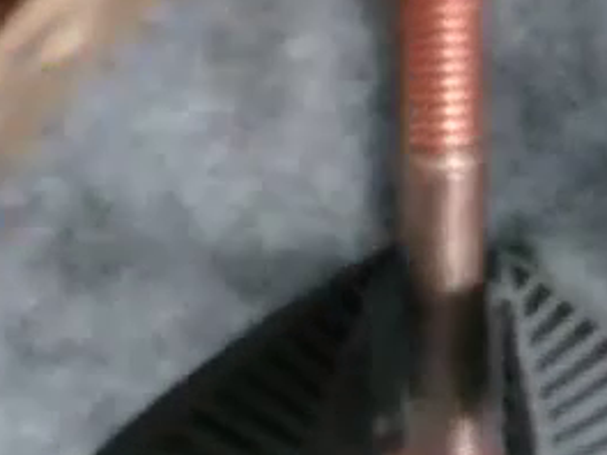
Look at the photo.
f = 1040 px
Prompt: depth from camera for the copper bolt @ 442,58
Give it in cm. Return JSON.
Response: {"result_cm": 10.5}

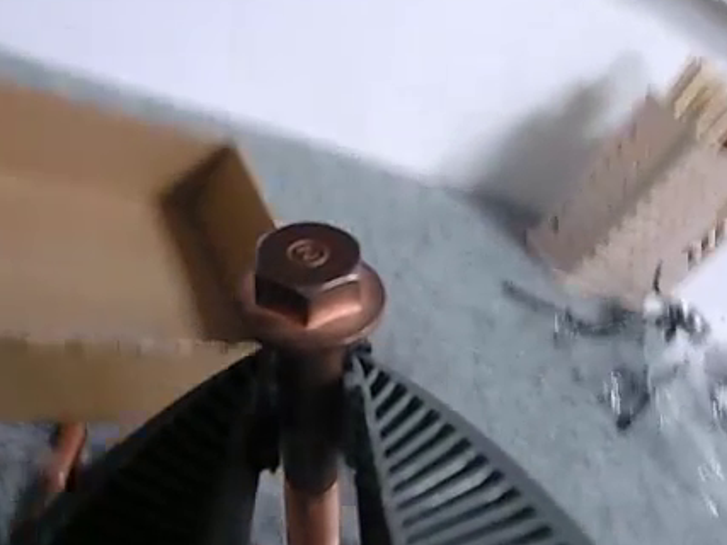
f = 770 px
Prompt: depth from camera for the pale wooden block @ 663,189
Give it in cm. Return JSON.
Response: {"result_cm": 57.9}

